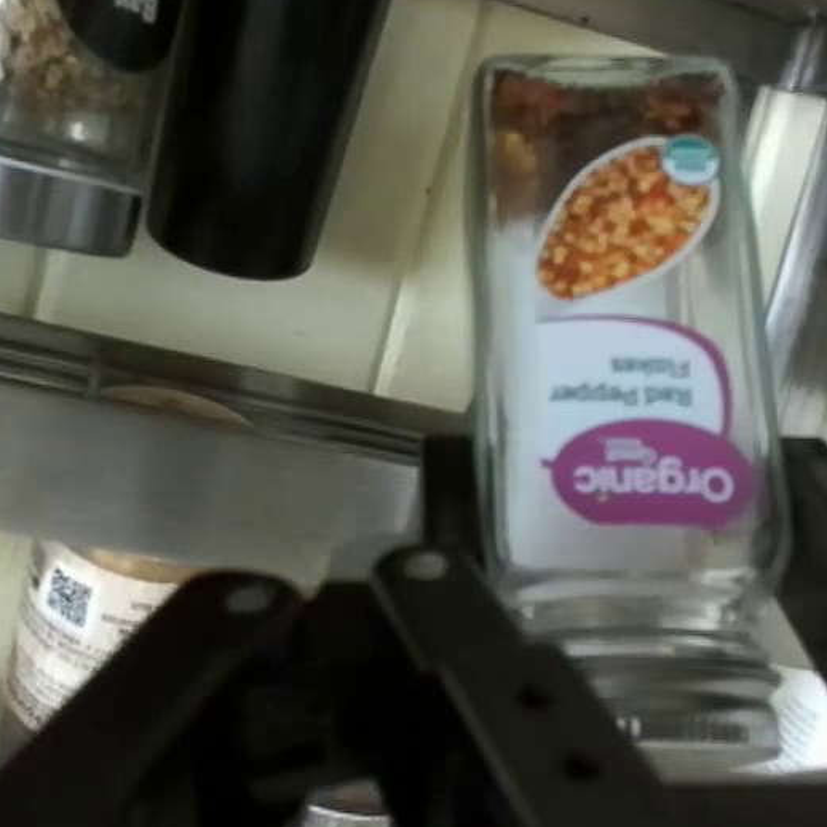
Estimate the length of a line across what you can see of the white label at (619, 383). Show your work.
Real size ≈ 2.3 cm
Edge pixels: (546, 386), (723, 380)
Size in pixels = √((723 − 546)² + (386 − 380)²) = 177 px
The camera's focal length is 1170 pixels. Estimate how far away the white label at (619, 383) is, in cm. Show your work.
Distance from the camera = focal length × real size ÷ size in pixels = 1170 × 2.3 ÷ 177 = 15.2 cm
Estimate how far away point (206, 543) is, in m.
0.201
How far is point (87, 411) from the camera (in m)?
0.193
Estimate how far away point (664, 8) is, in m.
0.285
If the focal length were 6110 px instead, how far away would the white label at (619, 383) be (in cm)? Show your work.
Distance from the camera = focal length × real size ÷ size in pixels = 6110 × 2.3 ÷ 177 = 79.4 cm
